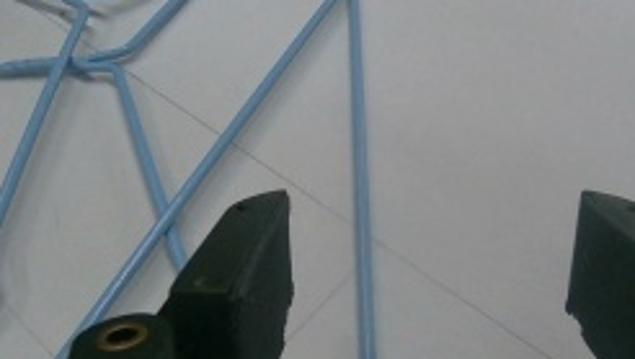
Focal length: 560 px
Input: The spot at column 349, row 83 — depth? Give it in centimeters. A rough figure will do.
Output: around 24 centimeters
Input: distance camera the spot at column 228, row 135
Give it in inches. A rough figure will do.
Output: around 9 inches
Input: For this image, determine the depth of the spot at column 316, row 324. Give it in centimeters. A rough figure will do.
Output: around 17 centimeters
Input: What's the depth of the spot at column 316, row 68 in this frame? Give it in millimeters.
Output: around 243 millimeters
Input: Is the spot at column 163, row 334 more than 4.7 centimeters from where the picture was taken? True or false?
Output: true
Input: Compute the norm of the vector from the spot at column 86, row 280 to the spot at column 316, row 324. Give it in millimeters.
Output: around 78 millimeters
